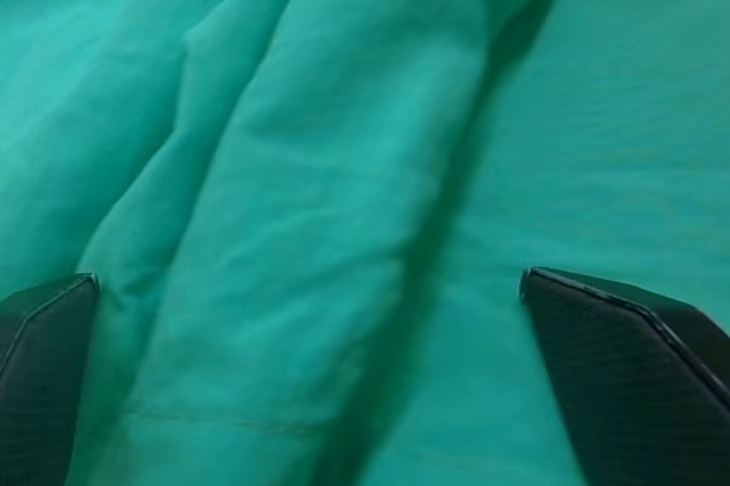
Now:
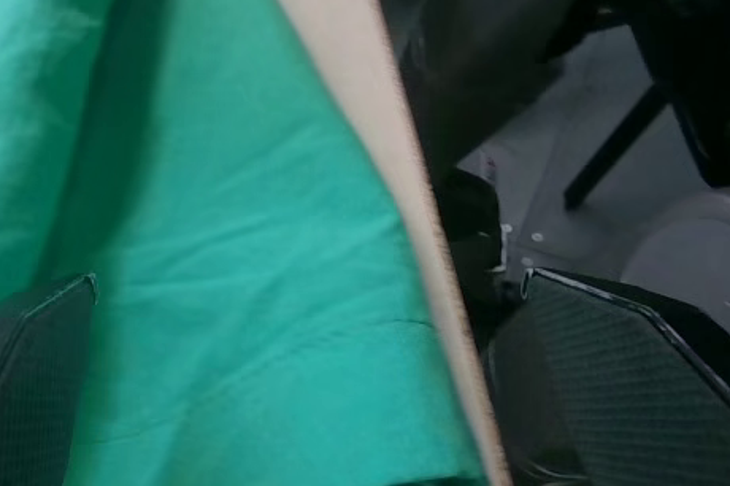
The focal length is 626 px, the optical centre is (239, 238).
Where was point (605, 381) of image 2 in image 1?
on the gripper
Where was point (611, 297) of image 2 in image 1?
on the gripper
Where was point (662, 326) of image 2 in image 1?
on the gripper
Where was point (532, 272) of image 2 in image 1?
on the gripper
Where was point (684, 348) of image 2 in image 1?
on the gripper
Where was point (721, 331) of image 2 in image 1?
on the gripper
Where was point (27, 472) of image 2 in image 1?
on the gripper
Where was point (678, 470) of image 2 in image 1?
on the gripper
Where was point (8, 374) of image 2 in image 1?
on the gripper
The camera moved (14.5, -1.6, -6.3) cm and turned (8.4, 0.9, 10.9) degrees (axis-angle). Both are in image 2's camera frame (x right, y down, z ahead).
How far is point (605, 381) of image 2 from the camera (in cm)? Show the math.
Match in image 1: it moves with the camera, so can't triangulate
Estimated depth ≈ 8.3 cm
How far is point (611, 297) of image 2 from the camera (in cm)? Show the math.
Match in image 1: it moves with the camera, so can't triangulate
Estimated depth ≈ 8.2 cm
